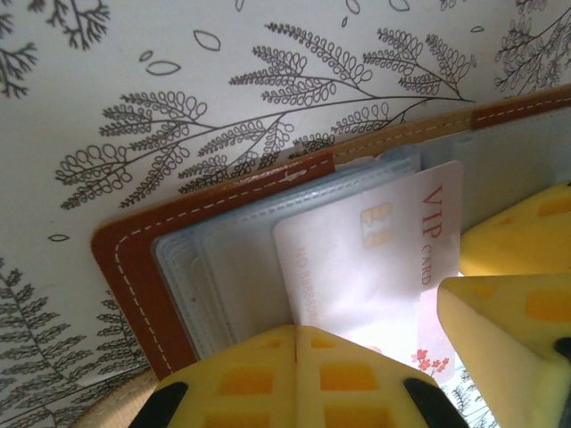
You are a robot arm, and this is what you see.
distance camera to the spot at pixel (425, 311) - 4.3 in
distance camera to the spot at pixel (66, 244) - 2.8 in
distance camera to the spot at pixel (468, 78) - 4.0 in
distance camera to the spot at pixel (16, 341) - 2.9 in
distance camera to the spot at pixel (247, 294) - 3.3 in
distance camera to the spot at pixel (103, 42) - 2.4 in
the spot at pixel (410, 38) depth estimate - 3.5 in
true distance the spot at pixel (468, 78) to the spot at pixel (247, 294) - 3.5 in
